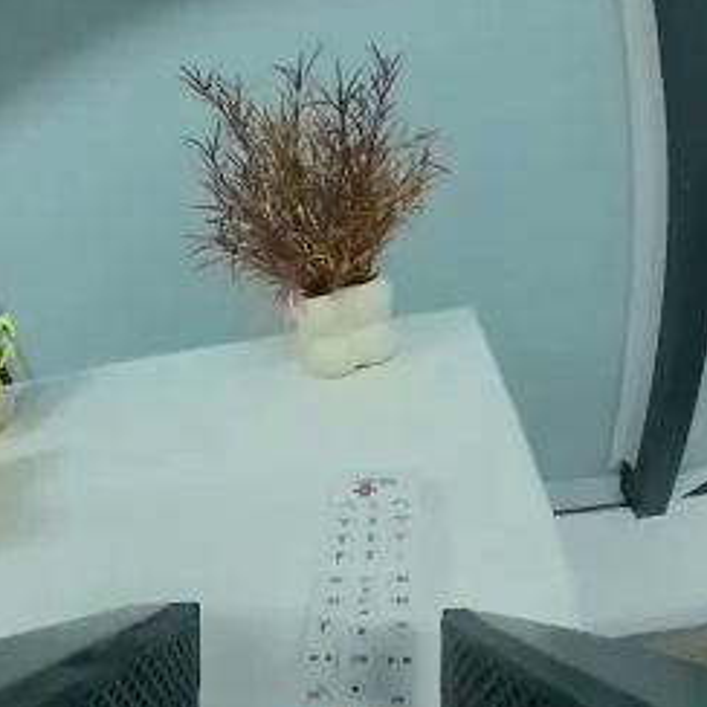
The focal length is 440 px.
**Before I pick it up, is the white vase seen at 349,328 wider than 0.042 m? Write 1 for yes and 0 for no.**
1

